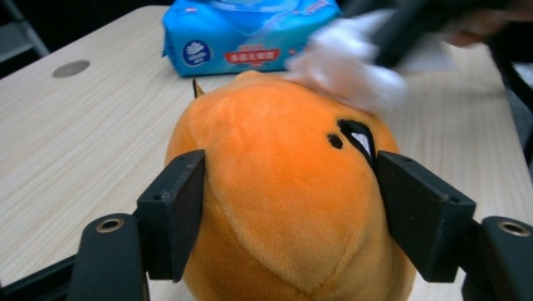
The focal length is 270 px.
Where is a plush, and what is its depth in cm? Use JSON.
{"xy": [294, 242], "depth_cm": 7.2}
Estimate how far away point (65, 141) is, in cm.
26.8
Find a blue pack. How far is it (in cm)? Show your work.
Pixel: (230, 35)
Endpoints: (165, 38), (306, 38)
Apparent size = 306 − 165 = 141 px
Physical size ≈ 15.3 cm
Distance from the camera = focal length × physical size / apparent size = 270 × 15.3 / 141 = 29.3 cm
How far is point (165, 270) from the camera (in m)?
0.068
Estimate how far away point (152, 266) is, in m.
0.068
